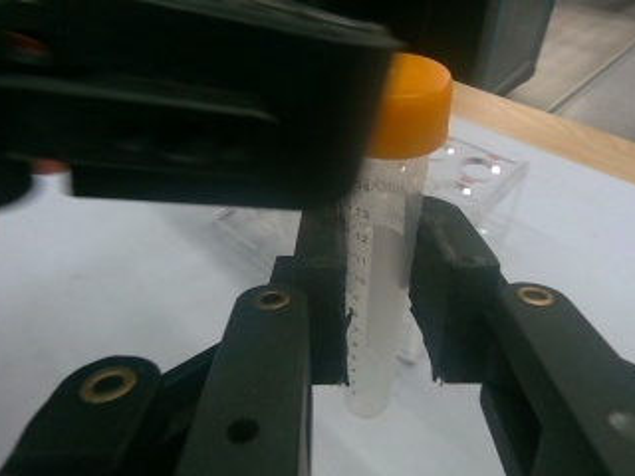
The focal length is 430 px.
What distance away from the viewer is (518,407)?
0.07 meters

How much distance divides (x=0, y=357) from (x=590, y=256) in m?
0.31

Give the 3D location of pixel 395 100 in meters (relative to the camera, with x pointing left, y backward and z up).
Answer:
(-0.011, -0.060, 0.019)

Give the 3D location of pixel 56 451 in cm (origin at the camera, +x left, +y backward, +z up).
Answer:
(2.8, -4.9, -2.3)

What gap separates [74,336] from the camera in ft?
0.72

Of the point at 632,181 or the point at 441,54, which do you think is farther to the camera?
the point at 441,54

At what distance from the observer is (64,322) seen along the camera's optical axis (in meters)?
0.23

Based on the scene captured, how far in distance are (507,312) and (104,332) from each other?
0.21 m

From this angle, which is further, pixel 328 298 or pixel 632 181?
pixel 632 181

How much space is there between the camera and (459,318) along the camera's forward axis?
75mm

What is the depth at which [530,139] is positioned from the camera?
0.37 m

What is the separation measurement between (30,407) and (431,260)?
0.647 ft

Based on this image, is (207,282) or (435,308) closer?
(435,308)

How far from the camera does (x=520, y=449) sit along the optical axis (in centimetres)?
6.4

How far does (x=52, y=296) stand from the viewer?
23.9 cm

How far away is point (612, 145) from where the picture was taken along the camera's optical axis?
0.36 metres

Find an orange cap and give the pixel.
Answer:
(413,110)

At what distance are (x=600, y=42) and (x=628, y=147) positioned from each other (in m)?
2.52
